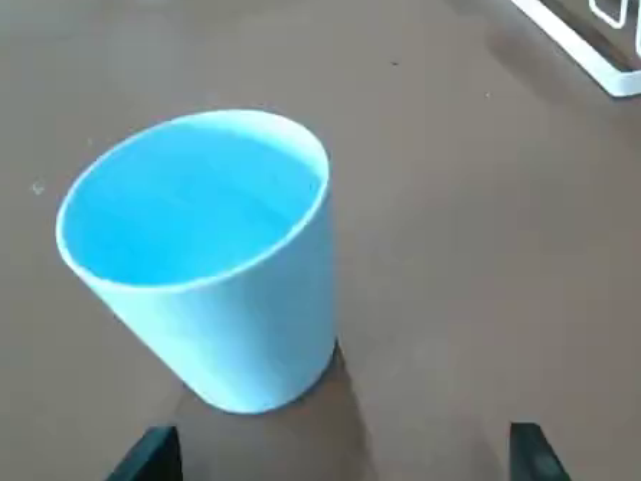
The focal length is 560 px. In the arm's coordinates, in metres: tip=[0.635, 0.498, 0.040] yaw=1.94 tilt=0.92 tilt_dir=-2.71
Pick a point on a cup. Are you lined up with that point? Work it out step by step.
Cup: pixel (195, 226)
Going straight down, the gripper lands at: (362, 476)
Error right in the picture ≈ -0.059 m
Error up in the picture ≈ 0.075 m
Picture right, in the arm's axes = (cos(yaw), sin(yaw)) = (cos(1.94), sin(1.94)) = (-0.361, 0.933)
Picture up, in the arm's axes = (-sin(yaw), cos(yaw)) = (-0.933, -0.361)
Move = error right × picture right + error up × picture up = -0.059 × (-0.361, 0.933) + 0.075 × (-0.933, -0.361) = (-0.049, -0.082) m
New position = tip + move = (0.635, 0.498) + (-0.049, -0.082) = (0.586, 0.416) m
Length of the move = √((-0.049)² + (-0.082)²) = 0.096 m
Lined up (within 0.02 m)? 0.096 ≥ 0.02, so no
